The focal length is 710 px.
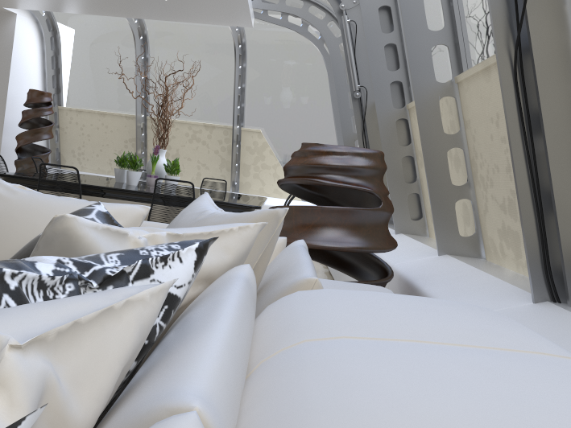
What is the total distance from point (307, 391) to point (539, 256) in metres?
1.98

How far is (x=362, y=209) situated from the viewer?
3171mm

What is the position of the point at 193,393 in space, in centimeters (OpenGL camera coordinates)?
(-8, -15, -61)

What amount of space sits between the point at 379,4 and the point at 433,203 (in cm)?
215

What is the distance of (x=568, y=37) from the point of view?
2.40 meters

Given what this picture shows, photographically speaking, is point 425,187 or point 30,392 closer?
point 30,392

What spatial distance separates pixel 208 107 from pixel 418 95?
23.5 feet

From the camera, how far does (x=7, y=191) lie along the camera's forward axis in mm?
2117

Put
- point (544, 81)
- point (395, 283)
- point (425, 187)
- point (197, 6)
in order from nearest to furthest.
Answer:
point (544, 81) < point (395, 283) < point (425, 187) < point (197, 6)

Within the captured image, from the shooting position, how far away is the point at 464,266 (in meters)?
3.57

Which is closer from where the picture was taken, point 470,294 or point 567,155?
point 567,155

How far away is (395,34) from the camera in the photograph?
5.52 meters

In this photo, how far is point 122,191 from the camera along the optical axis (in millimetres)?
6557

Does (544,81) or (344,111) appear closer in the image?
(544,81)

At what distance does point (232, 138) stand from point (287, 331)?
960 centimetres

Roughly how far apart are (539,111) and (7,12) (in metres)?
9.56

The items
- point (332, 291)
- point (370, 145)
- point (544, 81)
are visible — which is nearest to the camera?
point (332, 291)

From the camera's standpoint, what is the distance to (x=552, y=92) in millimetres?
2411

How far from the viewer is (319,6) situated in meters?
8.55

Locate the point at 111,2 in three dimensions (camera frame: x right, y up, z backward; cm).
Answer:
(-211, 258, -865)

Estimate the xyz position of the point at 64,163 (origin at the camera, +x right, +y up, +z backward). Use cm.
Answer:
(-361, 83, -1172)

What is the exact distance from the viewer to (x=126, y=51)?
1092cm

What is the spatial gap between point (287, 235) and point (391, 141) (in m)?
2.57
